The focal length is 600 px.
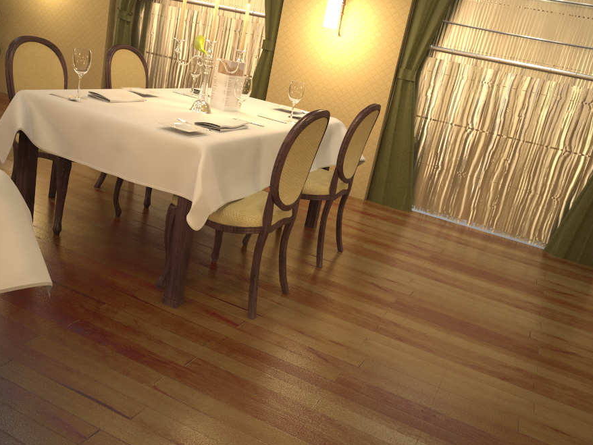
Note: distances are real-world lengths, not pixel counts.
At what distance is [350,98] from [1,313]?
11.2ft

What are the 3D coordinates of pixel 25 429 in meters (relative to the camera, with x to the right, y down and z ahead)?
(-0.80, 0.61, 1.75)

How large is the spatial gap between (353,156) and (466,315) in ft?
3.50

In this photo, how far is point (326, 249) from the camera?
3756 millimetres

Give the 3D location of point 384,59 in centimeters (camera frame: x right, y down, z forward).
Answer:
(71, -132, 482)

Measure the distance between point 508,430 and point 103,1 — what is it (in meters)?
5.29

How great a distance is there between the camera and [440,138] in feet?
16.3

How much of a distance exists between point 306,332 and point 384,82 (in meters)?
2.81

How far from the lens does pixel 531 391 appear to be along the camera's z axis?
8.45 feet

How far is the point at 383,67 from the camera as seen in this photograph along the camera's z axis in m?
4.84

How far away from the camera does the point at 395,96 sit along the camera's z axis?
4.88 m

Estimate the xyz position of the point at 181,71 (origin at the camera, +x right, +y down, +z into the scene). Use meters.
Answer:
(-1.13, -1.48, 5.80)

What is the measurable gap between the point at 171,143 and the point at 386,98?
283 centimetres

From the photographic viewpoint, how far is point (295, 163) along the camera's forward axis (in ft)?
8.54

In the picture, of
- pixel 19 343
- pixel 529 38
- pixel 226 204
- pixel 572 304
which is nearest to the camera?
pixel 19 343

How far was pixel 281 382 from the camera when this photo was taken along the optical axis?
88.7 inches

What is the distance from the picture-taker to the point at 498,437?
221cm

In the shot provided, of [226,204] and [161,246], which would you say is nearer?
[226,204]

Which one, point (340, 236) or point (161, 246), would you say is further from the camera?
point (340, 236)

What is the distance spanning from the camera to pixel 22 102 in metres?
2.66

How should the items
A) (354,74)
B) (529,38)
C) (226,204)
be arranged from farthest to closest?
(354,74) → (529,38) → (226,204)

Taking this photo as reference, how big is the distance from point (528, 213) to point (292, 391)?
10.7ft

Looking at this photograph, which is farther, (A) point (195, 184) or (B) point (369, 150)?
(B) point (369, 150)
